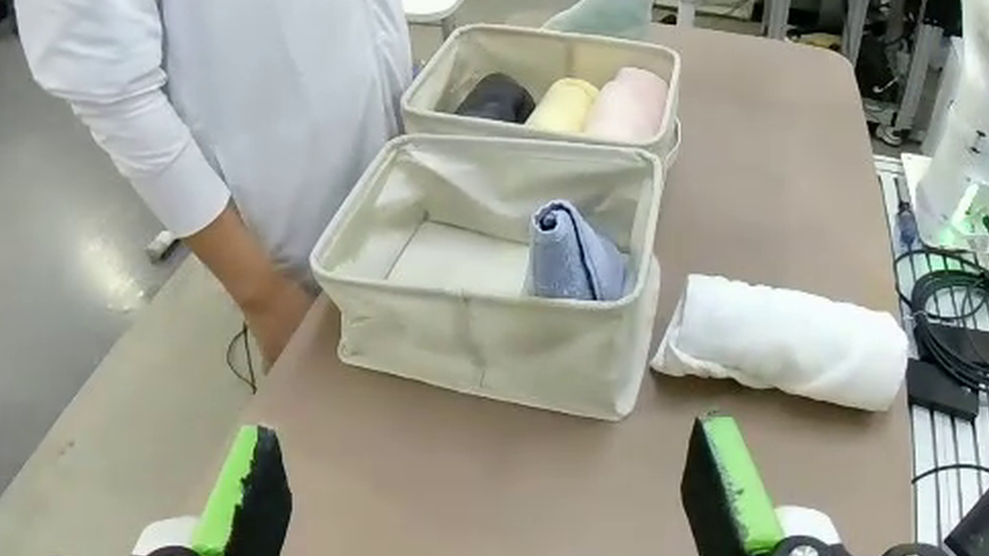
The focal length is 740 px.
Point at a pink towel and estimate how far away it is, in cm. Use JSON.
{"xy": [626, 113], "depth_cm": 80.1}
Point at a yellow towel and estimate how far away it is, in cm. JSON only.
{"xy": [562, 109], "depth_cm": 83.2}
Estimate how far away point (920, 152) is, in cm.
234.7
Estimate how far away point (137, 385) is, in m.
1.79
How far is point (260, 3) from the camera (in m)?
0.67
